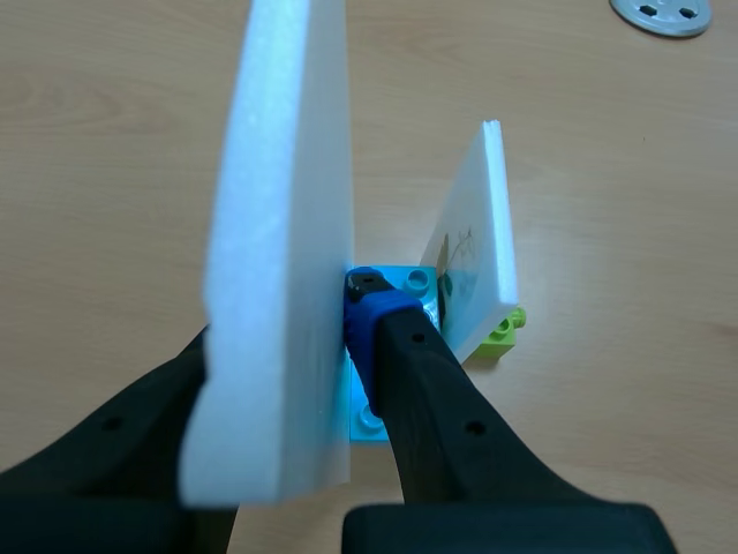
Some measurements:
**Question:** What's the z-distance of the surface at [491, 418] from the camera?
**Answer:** 6.9 cm

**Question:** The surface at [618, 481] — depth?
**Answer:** 20.0 cm

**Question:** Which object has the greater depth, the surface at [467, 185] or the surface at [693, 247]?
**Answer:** the surface at [693, 247]

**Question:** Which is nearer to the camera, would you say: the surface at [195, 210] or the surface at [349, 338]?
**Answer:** the surface at [349, 338]

